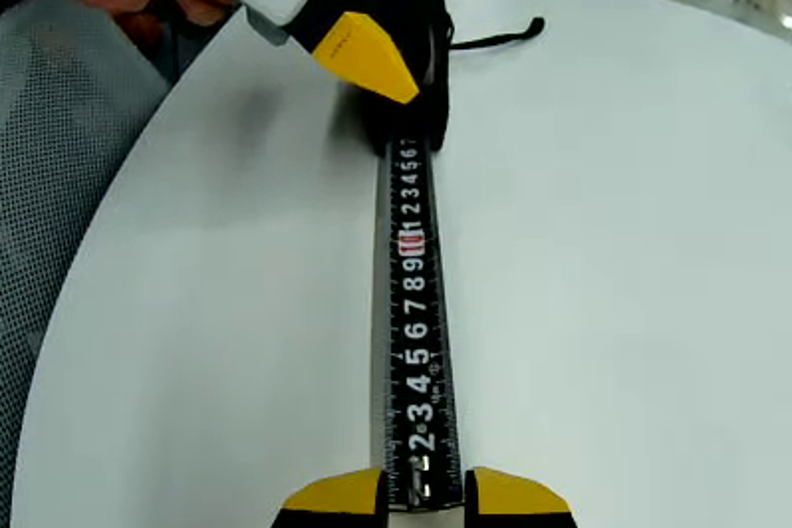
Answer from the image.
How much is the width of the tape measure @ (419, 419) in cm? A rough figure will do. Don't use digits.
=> two centimetres
